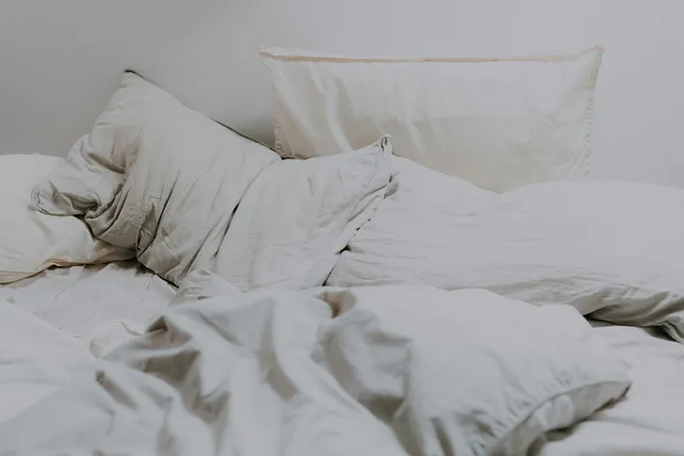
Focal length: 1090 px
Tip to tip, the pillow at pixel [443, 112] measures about 0.66 m.
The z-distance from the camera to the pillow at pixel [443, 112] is 2.26 m.
